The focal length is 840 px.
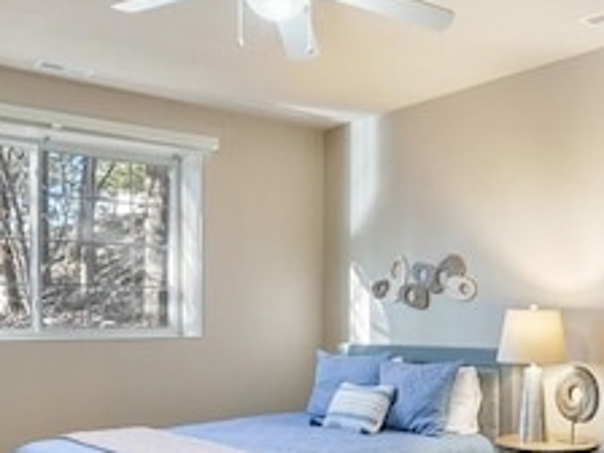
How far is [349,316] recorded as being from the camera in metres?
5.50

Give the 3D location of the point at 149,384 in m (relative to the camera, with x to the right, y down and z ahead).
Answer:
(-0.86, 0.93, 4.99)

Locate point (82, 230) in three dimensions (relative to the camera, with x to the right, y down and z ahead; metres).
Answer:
(-1.22, 0.04, 5.06)

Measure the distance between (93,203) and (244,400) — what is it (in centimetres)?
148

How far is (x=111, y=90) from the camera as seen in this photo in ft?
16.5

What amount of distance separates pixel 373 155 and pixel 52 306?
2.10m

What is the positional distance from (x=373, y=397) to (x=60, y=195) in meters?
2.12

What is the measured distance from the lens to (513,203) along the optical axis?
4388 mm

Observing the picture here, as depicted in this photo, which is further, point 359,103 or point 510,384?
point 359,103

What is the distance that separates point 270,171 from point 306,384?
1.43m

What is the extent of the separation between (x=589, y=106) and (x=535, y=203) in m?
0.57

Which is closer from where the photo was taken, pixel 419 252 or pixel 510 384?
pixel 510 384

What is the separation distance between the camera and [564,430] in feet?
13.0

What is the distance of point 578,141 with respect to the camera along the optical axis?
403cm

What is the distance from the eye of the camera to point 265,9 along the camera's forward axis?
9.51 feet

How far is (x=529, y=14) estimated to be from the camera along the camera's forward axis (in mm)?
3529

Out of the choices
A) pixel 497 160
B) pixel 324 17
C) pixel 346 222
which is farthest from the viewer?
pixel 346 222

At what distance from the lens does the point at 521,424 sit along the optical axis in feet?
13.1

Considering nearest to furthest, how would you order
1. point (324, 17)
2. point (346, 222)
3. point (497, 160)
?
point (324, 17) → point (497, 160) → point (346, 222)

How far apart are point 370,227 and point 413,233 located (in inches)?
16.6

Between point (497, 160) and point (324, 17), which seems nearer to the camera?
point (324, 17)

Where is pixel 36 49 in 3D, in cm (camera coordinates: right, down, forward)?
(-122, -81, 435)

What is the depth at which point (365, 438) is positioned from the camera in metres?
3.99
